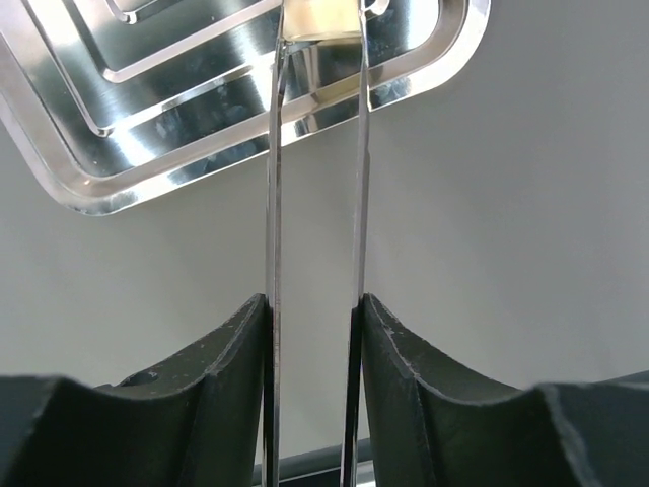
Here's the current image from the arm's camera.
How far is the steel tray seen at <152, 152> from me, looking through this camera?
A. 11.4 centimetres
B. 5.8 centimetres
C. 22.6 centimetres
C

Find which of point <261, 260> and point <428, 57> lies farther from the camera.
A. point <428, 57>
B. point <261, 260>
B

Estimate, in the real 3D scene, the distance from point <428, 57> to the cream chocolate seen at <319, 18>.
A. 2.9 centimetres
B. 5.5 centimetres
B

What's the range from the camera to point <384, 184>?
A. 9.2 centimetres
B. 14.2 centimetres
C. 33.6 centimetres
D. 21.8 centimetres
D

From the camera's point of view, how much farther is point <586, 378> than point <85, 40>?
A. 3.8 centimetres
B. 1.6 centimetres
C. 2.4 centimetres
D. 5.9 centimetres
A

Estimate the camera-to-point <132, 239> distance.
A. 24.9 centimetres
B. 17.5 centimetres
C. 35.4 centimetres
A

